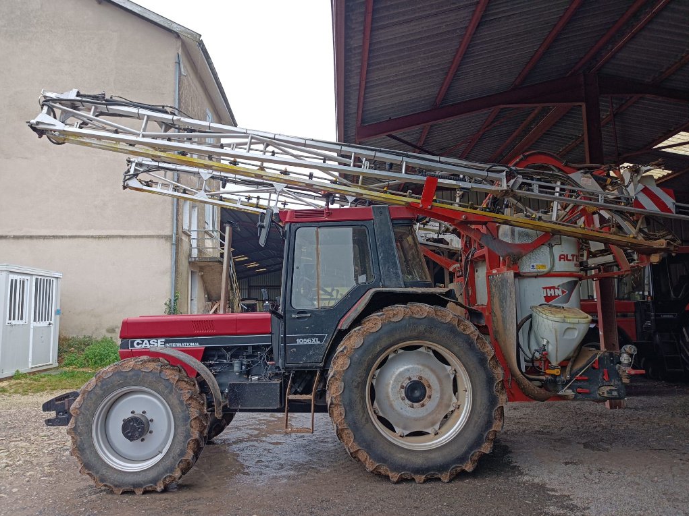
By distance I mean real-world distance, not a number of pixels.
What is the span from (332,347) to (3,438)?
467 centimetres

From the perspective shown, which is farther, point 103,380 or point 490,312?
point 490,312

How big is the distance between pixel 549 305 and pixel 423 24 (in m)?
4.16

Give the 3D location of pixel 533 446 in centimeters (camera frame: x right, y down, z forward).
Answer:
(203, 204, 597)

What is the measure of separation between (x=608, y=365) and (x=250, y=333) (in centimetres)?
348

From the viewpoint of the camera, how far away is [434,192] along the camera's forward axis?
561 cm

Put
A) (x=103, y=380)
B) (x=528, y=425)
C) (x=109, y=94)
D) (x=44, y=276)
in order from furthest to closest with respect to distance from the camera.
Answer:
1. (x=109, y=94)
2. (x=44, y=276)
3. (x=528, y=425)
4. (x=103, y=380)

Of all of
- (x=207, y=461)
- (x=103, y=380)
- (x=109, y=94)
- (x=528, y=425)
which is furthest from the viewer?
(x=109, y=94)

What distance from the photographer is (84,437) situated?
15.2 ft

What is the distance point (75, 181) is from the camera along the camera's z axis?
48.0 feet

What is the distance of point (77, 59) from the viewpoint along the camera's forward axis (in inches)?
587

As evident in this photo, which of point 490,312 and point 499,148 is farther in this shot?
point 499,148

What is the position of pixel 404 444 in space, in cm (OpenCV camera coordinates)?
(51, 159, 470)

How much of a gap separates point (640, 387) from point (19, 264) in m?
14.8

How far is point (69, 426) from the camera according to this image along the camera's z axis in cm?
464

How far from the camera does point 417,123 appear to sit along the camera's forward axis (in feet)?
33.6

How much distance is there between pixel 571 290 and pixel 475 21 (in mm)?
3917

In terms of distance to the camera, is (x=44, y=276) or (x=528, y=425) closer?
(x=528, y=425)

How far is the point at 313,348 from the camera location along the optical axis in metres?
5.04

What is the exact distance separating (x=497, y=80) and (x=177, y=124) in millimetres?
6114

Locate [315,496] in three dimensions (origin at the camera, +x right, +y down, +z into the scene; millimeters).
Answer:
(-236, 1921, 4453)

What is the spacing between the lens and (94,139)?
18.2 ft

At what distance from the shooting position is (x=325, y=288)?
5.10 meters
